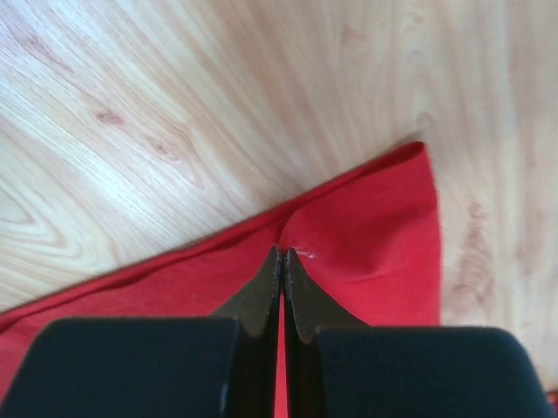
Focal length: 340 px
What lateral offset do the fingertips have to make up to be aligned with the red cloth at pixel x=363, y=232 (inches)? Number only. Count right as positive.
1.8
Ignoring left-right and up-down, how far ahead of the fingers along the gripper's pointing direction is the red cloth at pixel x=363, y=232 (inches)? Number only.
1.5
